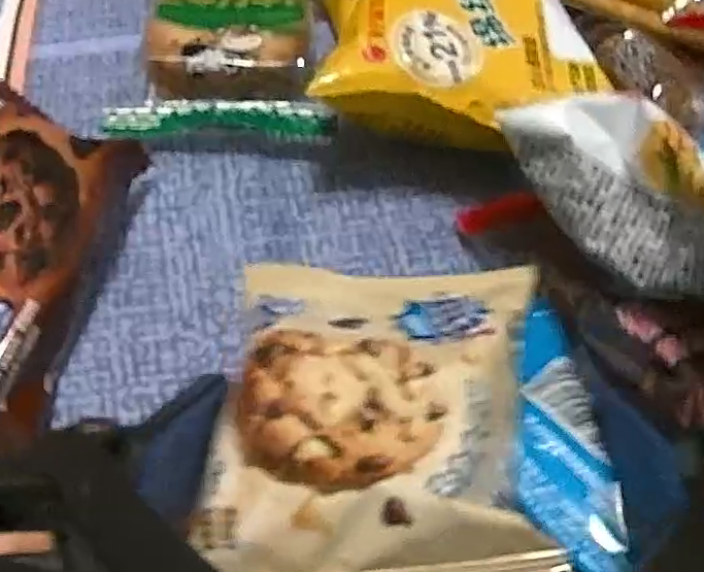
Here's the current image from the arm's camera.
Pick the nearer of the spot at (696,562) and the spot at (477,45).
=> the spot at (696,562)
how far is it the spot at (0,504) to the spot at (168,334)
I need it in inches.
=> 3.7 inches
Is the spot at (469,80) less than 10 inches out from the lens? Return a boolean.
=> true
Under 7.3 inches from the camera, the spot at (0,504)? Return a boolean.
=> true
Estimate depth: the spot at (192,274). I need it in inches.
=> 7.3 inches
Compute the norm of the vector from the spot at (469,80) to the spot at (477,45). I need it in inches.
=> 0.5 inches
